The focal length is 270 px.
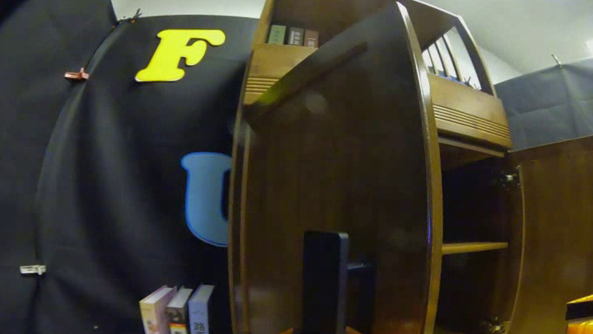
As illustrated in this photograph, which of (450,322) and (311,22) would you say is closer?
(450,322)

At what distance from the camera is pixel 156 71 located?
80.7cm

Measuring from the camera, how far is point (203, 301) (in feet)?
1.377

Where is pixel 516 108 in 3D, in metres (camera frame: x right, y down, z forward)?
(1.176, -0.439, 1.045)

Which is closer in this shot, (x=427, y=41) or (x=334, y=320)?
(x=334, y=320)

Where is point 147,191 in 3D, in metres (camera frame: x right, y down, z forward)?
(-0.453, 0.066, 0.710)

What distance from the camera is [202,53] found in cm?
88.0

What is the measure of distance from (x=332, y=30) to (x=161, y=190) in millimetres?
823

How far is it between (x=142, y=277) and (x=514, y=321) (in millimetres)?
1021

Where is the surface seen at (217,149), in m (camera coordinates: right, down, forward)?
(-0.249, -0.068, 0.805)

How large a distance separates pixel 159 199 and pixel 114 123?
33.6cm

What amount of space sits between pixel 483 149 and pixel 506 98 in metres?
1.113

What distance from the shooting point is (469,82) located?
1.395 metres

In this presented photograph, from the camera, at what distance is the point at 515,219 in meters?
0.419

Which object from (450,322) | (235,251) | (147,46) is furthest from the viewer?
(147,46)

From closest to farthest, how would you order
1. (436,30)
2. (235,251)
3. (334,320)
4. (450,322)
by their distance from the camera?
1. (334,320)
2. (235,251)
3. (450,322)
4. (436,30)

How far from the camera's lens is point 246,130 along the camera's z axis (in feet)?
1.237

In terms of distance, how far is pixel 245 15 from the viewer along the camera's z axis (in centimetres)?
100.6

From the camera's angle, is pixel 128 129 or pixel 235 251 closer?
pixel 235 251

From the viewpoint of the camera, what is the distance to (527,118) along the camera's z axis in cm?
97.6

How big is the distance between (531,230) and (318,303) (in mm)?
558

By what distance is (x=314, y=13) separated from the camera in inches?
29.20

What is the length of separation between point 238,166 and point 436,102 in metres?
0.384
